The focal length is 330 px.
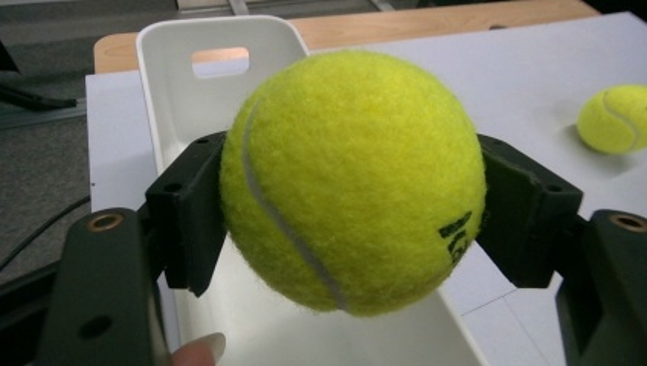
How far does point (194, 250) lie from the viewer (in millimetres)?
77

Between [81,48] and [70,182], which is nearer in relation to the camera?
[70,182]

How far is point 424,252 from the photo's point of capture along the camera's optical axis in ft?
0.194

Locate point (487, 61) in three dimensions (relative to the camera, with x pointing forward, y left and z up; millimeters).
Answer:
(412, -205, 152)

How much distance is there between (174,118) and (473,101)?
300 millimetres

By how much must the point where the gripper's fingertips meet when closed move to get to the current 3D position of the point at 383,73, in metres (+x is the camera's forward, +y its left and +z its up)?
(-0.048, -0.006, 0.015)

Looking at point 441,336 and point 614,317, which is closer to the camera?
point 614,317

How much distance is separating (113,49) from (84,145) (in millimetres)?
867

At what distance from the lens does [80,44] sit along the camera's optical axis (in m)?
1.320

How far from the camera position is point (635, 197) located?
308mm

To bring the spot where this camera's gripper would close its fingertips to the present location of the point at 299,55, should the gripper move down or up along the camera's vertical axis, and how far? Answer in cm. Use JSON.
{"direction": "up", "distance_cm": 8.0}

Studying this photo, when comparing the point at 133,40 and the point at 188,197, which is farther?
the point at 133,40

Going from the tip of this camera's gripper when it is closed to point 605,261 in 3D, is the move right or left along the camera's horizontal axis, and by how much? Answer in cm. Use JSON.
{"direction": "right", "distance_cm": 4.8}

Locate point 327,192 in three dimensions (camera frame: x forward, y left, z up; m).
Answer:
(0.055, -0.001, -0.002)

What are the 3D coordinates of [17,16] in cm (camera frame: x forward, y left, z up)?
(136.2, 126.1, 69.0)

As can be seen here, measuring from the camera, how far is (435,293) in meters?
0.132

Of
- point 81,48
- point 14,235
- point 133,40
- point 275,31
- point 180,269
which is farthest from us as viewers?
point 81,48

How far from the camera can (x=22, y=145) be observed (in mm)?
1015

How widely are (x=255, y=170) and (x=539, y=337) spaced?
245 mm

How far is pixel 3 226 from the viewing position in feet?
2.869

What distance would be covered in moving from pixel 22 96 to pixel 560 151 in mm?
1403

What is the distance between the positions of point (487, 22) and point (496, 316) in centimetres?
47.9

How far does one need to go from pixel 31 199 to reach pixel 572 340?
1226mm

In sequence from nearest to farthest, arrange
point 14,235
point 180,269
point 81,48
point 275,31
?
point 180,269 < point 275,31 < point 14,235 < point 81,48

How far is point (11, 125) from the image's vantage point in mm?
1049

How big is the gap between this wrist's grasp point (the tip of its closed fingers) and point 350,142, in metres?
0.054

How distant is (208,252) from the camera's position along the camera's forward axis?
3.29 inches
